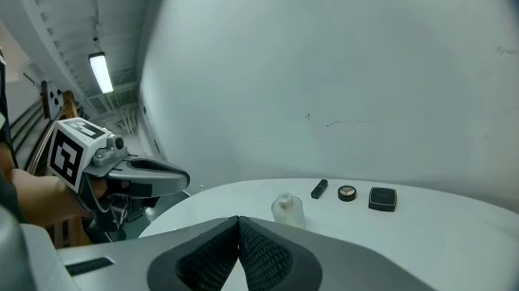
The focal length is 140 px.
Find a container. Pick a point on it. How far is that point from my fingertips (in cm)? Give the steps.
Where the fingertips would meet: at (232, 217), depth ≈ 10.7 cm
Container: at (288, 209), depth ≈ 27.4 cm
Ahead = object depth - fingertip depth = 27.4 - 10.7 = 16.7 cm
Right of the fingertips ≈ 10.5 cm
Down from the fingertips ≈ 6.9 cm
Distance = √(ahead² + right² + down²) = √(16.7² + 10.5² + 6.9²) = 20.9 cm
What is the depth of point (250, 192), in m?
0.521
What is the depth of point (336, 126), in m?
0.366
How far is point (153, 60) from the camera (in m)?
1.267
